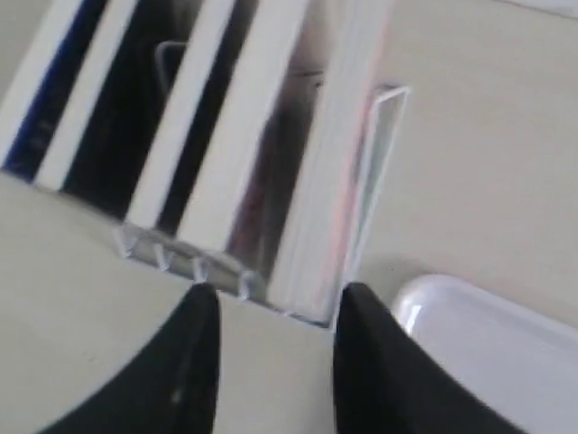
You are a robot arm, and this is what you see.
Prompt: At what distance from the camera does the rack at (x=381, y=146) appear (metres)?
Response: It's roughly 0.428 m from the lens.

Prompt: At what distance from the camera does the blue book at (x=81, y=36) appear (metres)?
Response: It's roughly 0.246 m from the lens.

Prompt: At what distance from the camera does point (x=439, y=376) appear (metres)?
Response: It's roughly 0.086 m from the lens.

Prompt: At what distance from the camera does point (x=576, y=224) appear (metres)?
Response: It's roughly 0.400 m from the lens.

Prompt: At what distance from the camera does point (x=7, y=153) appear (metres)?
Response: It's roughly 0.230 m from the lens.

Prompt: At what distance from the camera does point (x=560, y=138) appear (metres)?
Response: It's roughly 0.413 m from the lens.

